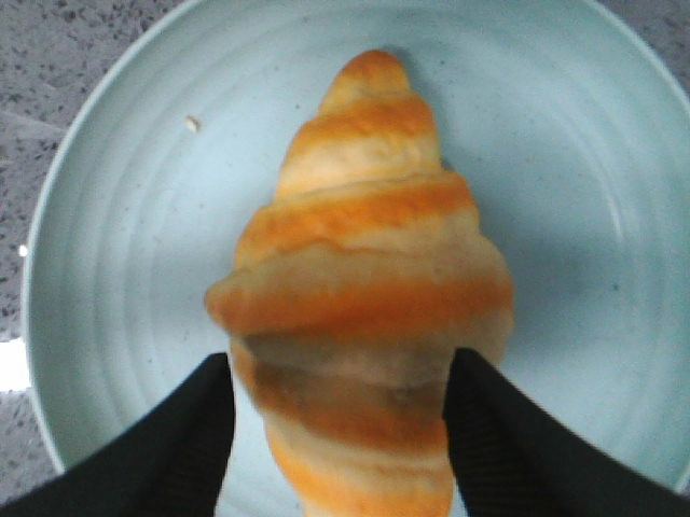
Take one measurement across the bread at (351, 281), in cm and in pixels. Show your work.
Physical size ≈ 10.3 cm
Opposite edges: (288, 151), (452, 489)
Size in the image = √((452 − 288)² + (489 − 151)²) = 376 px
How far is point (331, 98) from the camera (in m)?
0.145
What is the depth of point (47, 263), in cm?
14.0
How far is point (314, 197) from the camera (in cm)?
13.5
